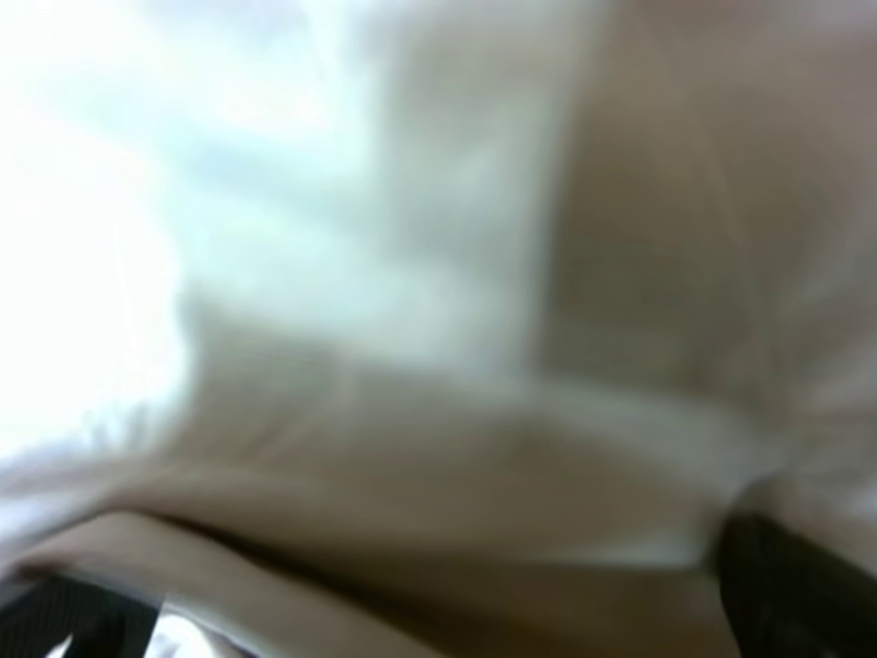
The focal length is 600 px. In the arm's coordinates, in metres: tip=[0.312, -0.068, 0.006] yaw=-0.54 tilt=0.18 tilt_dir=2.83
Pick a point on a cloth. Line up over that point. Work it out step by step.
Cloth: pixel (413, 282)
Where the gripper would land: (449, 510)
Gap right in the image ≈ -0.007 m
Gap up in the image ≈ 0.039 m
Image right, in the arm's axes = (cos(yaw), sin(yaw)) = (cos(-0.54), sin(-0.54)) = (0.858, -0.514)
Image up, in the arm's axes = (-sin(yaw), cos(yaw)) = (0.514, 0.858)
Move = gap right × image right + gap up × image up = -0.007 × (0.858, -0.514) + 0.039 × (0.514, 0.858) = (0.014, 0.037) m
Target = tip + move = (0.312, -0.068) + (0.014, 0.037) = (0.326, -0.031) m
Length of the move = √(0.014² + 0.037²) = 0.040 m
Already lined up (within 0.02 m)? 0.040 ≥ 0.02, so no
